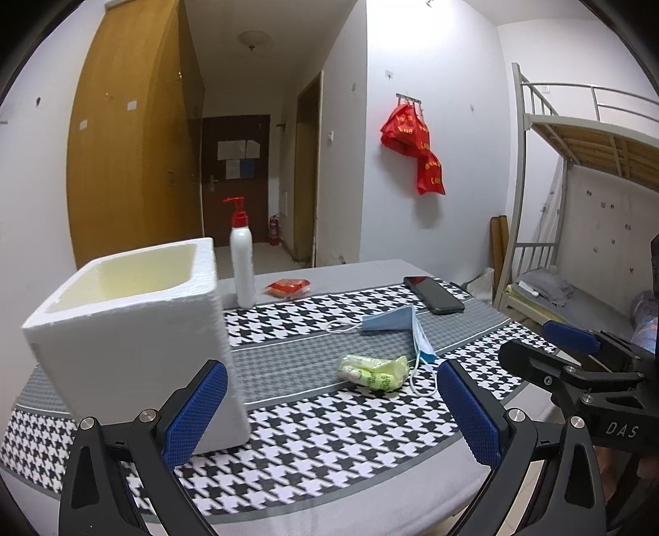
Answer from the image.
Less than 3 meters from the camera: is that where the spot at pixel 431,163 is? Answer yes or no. yes
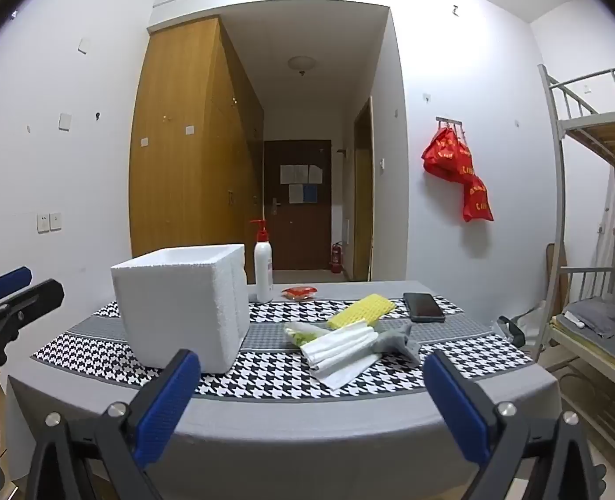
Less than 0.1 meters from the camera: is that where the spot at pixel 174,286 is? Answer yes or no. no
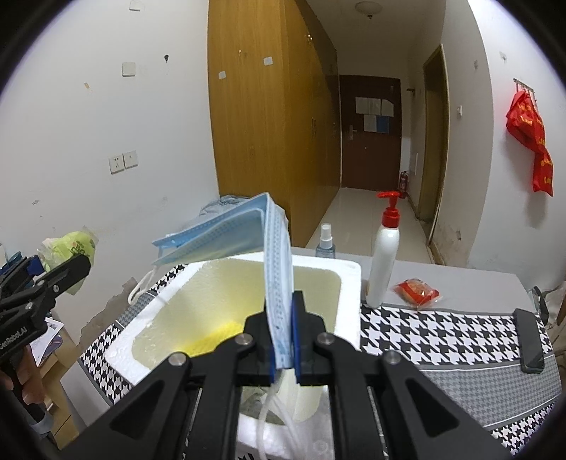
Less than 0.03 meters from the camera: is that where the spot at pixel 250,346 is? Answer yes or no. no
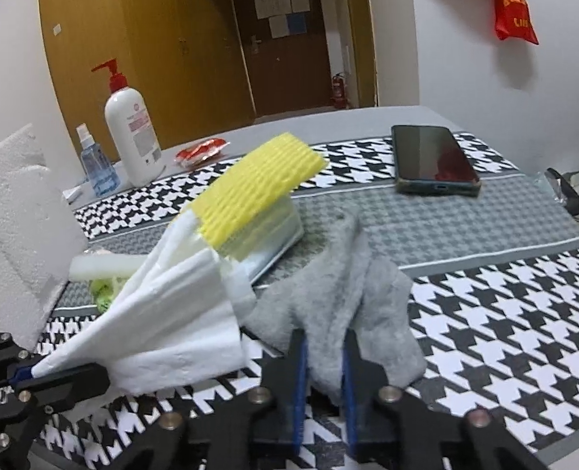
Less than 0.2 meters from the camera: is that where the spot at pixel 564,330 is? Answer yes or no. yes
